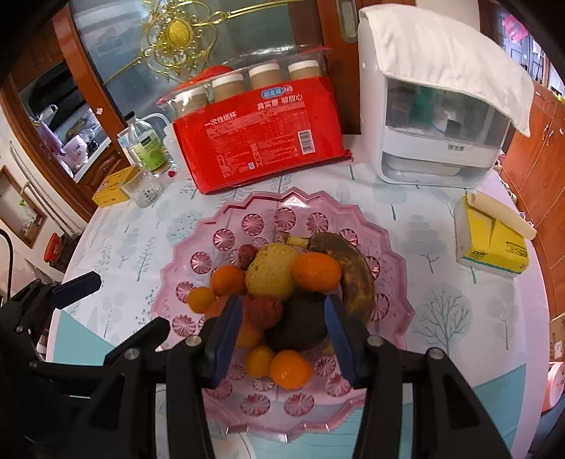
Is point (x=397, y=412) or point (x=339, y=421) the nearer one?

point (x=397, y=412)

Point (x=407, y=196) is less than 60 cm from camera, true?

yes

Give an estimate of the distance between point (x=397, y=412) and point (x=370, y=376).

2.2 cm

Q: distance between point (x=336, y=389) and point (x=407, y=196)?

30.7 cm

